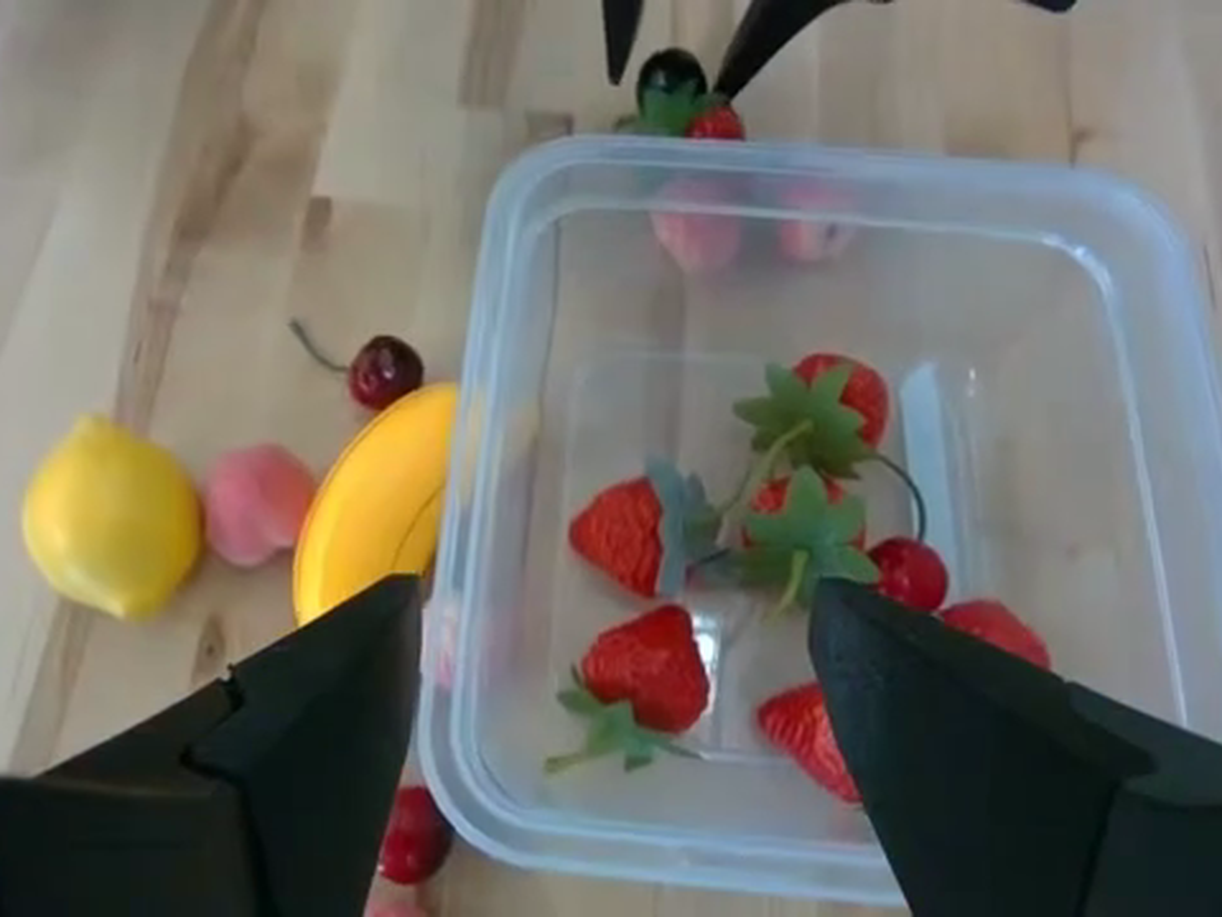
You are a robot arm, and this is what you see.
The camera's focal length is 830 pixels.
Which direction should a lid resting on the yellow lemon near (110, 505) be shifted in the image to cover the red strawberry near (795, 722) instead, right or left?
right

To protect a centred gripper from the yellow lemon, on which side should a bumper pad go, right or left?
left

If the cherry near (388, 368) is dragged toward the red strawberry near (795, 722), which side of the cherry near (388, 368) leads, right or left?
right

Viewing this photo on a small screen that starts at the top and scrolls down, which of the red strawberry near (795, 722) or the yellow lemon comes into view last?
the red strawberry

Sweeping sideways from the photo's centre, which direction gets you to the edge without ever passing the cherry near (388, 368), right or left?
right

